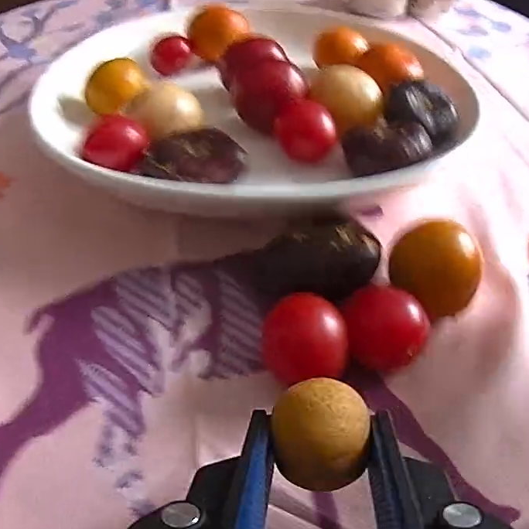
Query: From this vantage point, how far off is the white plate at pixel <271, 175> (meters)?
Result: 0.219 meters
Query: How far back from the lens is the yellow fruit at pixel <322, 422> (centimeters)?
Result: 10.7 centimeters
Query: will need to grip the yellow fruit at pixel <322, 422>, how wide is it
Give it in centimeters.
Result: 2.3 centimeters
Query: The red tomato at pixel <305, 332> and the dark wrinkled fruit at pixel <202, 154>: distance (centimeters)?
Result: 9.5 centimeters
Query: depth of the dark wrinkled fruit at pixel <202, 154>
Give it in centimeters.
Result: 18.7 centimeters
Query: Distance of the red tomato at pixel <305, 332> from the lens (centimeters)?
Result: 14.3 centimeters
